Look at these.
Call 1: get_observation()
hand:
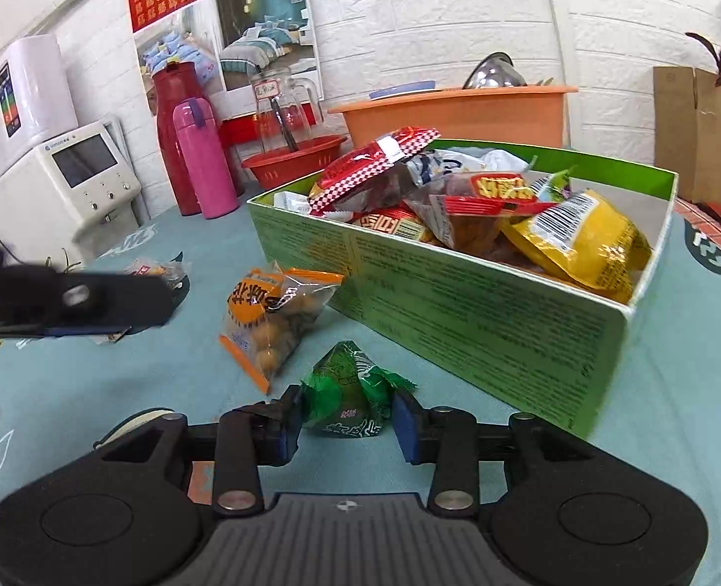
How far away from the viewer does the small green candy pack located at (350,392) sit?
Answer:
I'd say 13.1 centimeters.
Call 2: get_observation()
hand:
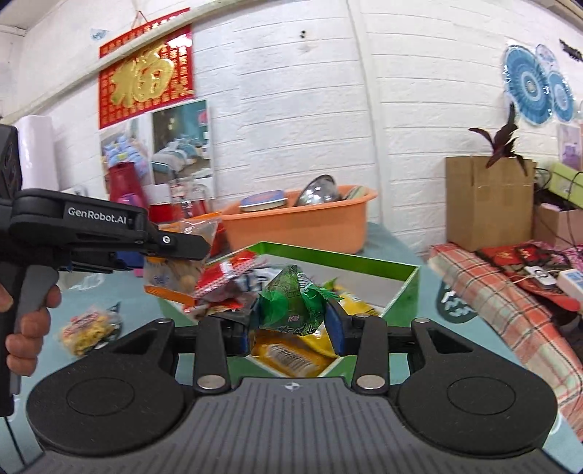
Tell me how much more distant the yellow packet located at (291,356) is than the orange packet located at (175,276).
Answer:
3.6 centimeters more distance.
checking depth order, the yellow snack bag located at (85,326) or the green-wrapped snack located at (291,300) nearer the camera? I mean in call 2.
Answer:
The green-wrapped snack is closer to the camera.
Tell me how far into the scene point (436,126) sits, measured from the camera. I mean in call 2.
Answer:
Looks like 65.7 centimeters.
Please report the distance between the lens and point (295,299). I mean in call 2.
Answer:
I'd estimate 13.0 centimeters.
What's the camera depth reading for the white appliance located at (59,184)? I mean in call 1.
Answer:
53.1 centimeters or so.
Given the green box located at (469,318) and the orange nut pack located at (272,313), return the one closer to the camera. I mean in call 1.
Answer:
The green box is closer.
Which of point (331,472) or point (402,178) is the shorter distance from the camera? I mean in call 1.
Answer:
The nearer one is point (331,472).
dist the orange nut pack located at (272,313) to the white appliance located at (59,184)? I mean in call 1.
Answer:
Around 68.2 centimeters, point to point.
